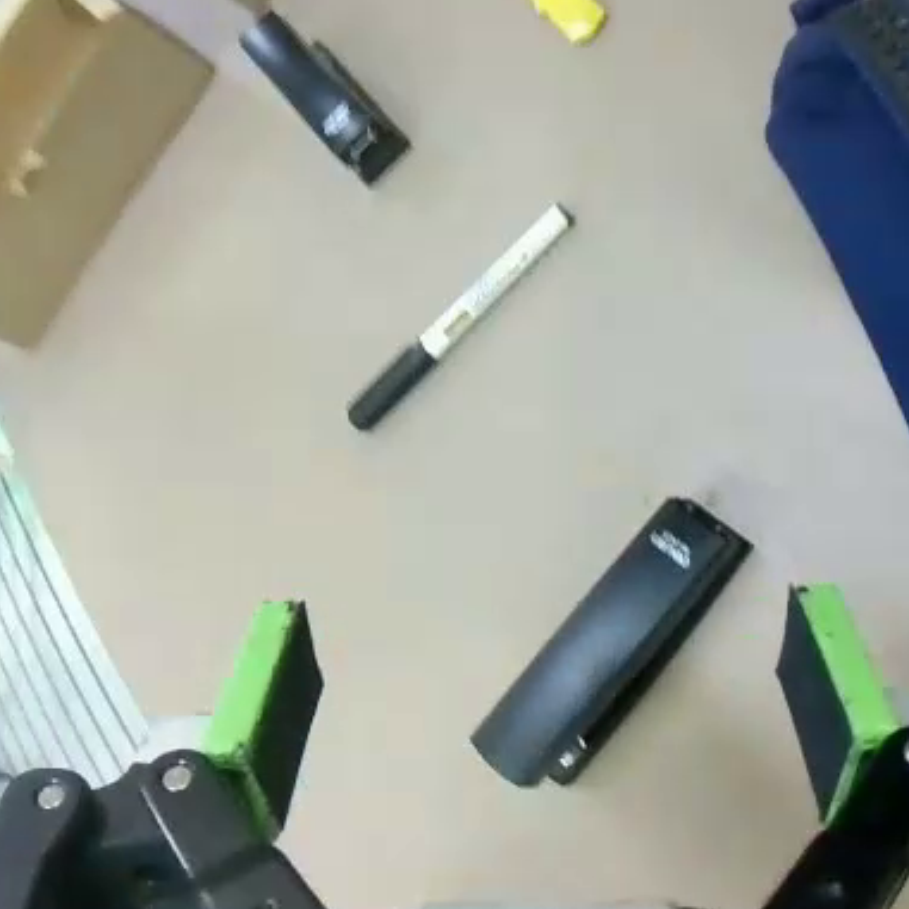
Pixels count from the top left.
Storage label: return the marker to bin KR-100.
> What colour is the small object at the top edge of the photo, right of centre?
Yellow
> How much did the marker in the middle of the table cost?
The photo can't tell us what the marker cost.
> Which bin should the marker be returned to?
Bin KR-100
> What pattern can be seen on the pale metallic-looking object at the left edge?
Parallel straight lines
> How long is the stapler at pixel x=607, y=640 in actual size?
11.7 centimeters.
